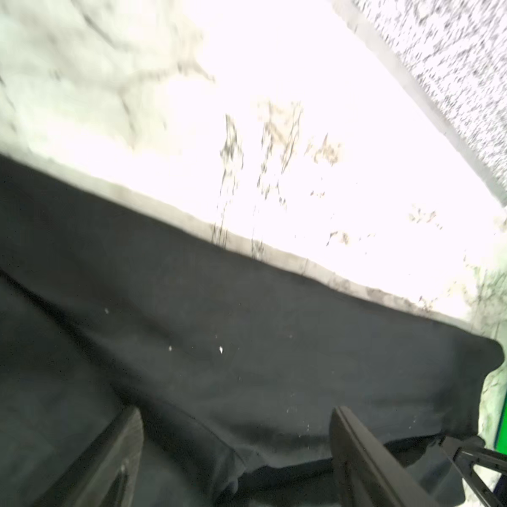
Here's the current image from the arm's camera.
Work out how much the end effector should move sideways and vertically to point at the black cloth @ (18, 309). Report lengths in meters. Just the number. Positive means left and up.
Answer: [0.078, 0.026]
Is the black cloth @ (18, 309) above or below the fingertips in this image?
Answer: above
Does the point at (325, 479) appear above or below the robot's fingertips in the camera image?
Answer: below
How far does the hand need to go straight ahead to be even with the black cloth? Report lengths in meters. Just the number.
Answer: 0.022
